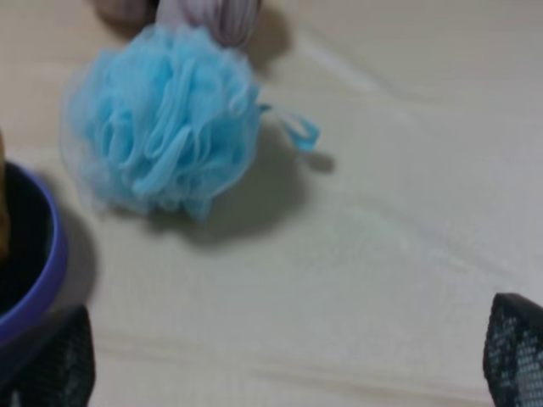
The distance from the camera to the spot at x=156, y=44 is 35 cm.
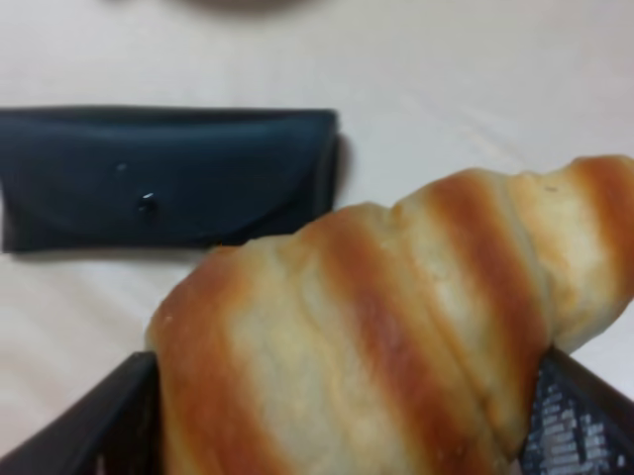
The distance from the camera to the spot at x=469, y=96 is 31 cm.
